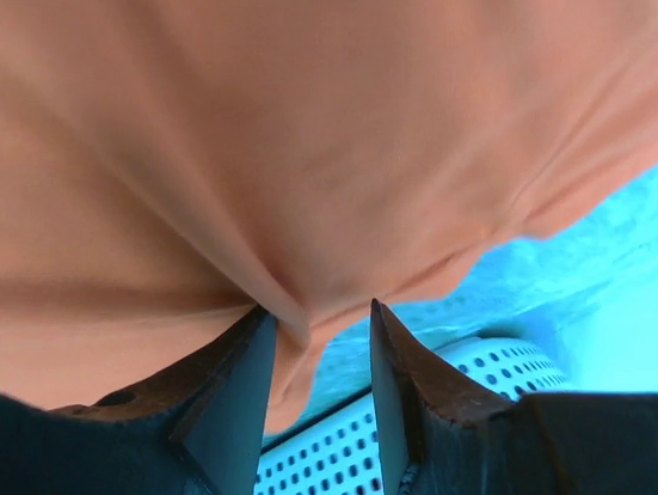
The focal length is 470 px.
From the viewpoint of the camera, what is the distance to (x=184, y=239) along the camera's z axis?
0.117 m

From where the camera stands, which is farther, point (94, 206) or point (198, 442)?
point (94, 206)

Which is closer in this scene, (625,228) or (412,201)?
(412,201)

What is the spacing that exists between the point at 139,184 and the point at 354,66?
50mm

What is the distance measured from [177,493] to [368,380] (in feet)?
0.758

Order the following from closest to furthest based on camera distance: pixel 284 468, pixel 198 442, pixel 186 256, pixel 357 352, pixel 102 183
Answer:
pixel 198 442
pixel 102 183
pixel 186 256
pixel 357 352
pixel 284 468

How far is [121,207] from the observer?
0.102 meters

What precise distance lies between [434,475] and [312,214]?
0.279 feet

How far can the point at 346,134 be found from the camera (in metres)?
0.110

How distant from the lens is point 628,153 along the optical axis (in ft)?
0.541

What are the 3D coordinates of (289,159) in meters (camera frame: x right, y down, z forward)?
(-0.009, -0.020, 0.110)

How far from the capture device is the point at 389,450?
9.5 cm

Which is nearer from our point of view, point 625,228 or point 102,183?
point 102,183

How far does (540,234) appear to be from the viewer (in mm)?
191

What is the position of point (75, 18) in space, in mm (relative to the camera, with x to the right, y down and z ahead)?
(-36, -33, 68)

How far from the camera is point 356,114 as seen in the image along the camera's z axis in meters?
0.106

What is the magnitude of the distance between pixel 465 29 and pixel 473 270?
120 millimetres

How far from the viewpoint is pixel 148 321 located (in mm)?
138

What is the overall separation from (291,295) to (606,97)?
0.113 m

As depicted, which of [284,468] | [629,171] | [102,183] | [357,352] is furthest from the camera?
[284,468]

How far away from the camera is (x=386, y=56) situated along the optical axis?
9.6cm

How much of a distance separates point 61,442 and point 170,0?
0.063 m

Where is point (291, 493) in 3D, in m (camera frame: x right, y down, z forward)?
(-0.024, 0.161, 0.304)
